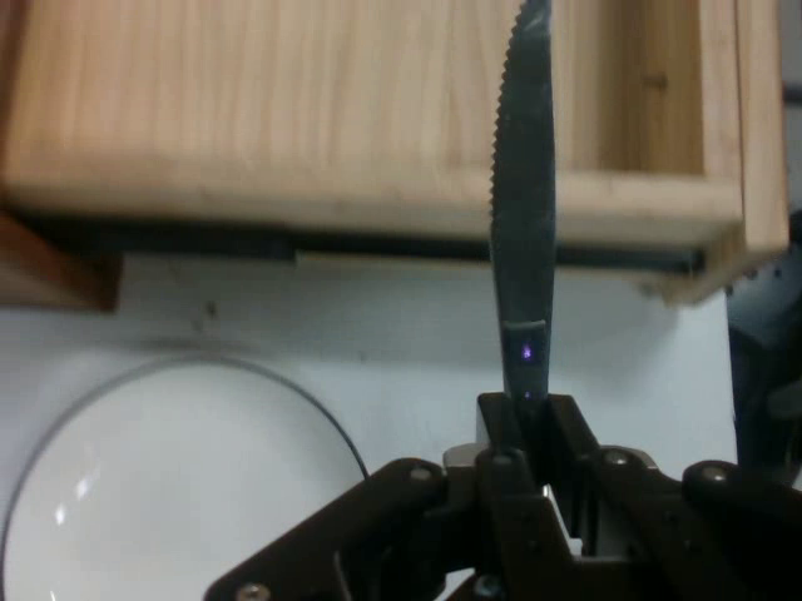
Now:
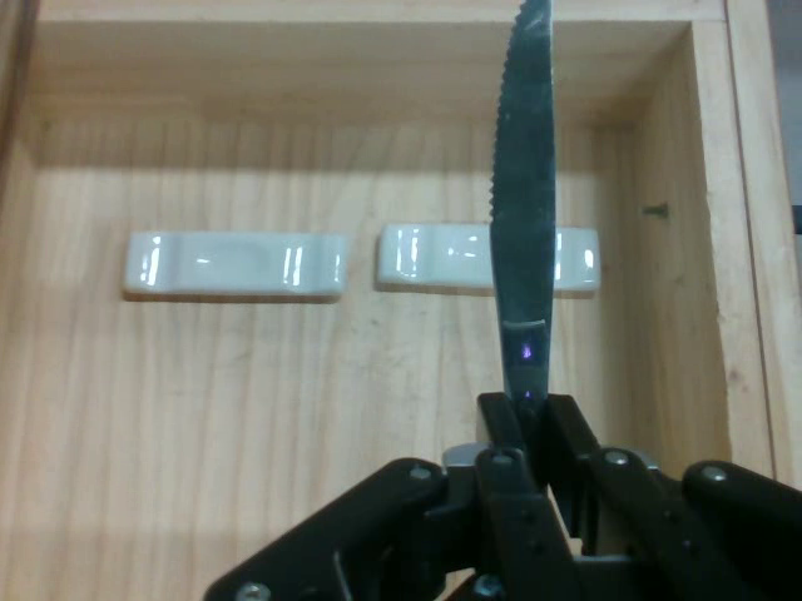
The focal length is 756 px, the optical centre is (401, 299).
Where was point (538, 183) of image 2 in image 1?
moved
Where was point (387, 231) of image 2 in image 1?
out of view
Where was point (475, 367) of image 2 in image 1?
[474, 22]
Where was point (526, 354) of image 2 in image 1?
moved
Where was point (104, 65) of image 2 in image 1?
out of view
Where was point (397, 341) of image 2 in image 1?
out of view
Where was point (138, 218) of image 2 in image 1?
out of view
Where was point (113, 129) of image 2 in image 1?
out of view
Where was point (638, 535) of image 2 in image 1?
on the gripper
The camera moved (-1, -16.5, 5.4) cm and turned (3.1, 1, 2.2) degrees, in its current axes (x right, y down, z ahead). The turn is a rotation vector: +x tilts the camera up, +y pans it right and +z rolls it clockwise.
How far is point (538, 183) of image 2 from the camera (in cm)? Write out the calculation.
Match in image 1: it moved, so can't triangulate
Depth by eye ≈ 17.4 cm
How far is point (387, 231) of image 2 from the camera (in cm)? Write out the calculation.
Match in image 1: out of view, so can't triangulate
Depth by eye ≈ 38.3 cm
